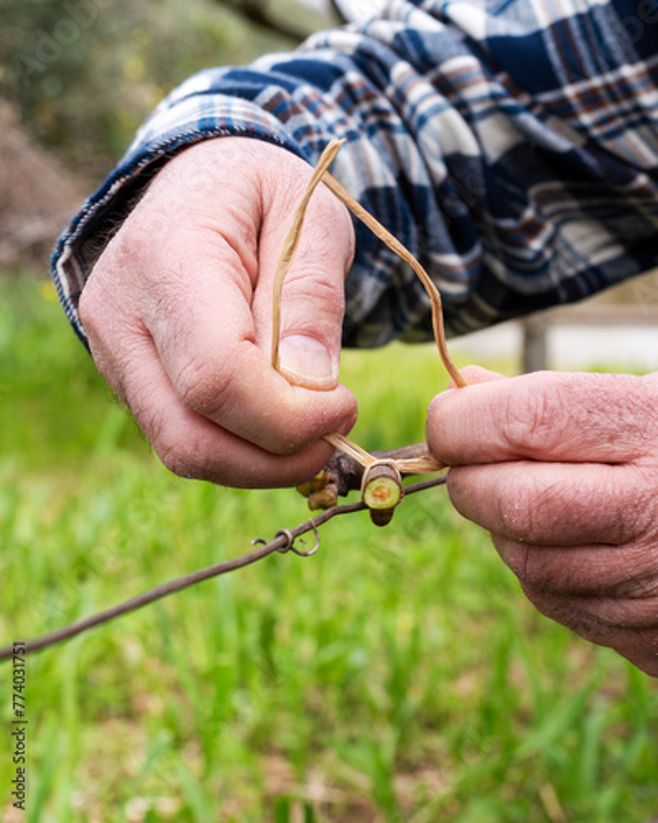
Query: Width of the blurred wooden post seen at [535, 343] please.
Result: Probably around 7.0 cm.
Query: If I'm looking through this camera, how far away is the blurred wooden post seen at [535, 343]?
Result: Close to 368.4 cm.
